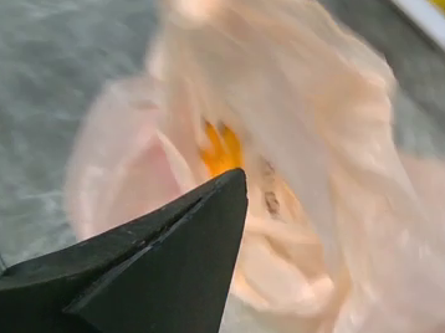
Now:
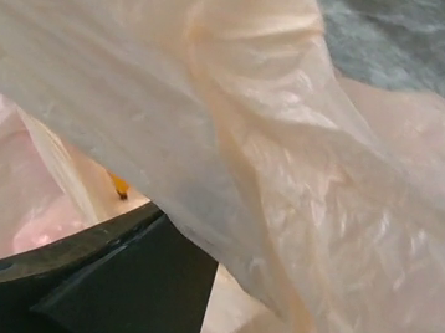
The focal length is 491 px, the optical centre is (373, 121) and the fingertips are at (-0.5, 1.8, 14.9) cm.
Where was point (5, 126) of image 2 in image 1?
[149, 145]
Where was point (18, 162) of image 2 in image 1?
[150, 170]
